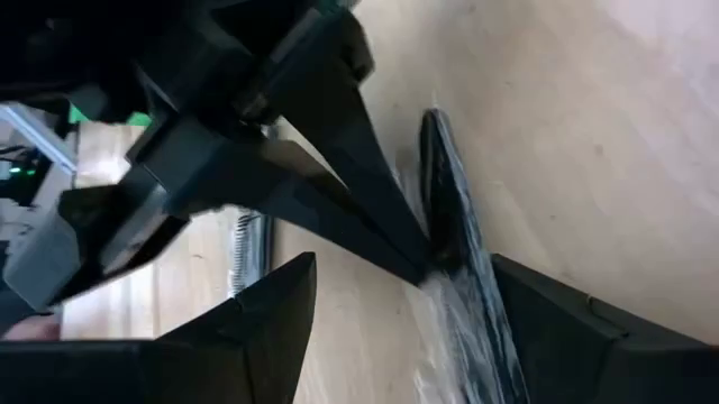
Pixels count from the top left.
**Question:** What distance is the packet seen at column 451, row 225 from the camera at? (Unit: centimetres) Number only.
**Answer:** 11.9

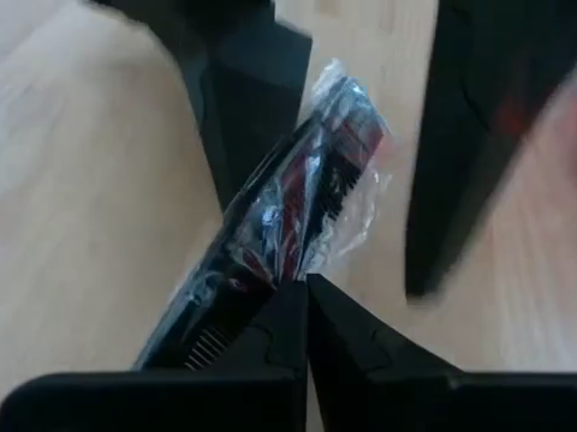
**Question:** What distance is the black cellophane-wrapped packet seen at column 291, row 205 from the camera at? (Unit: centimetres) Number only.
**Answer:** 10.4

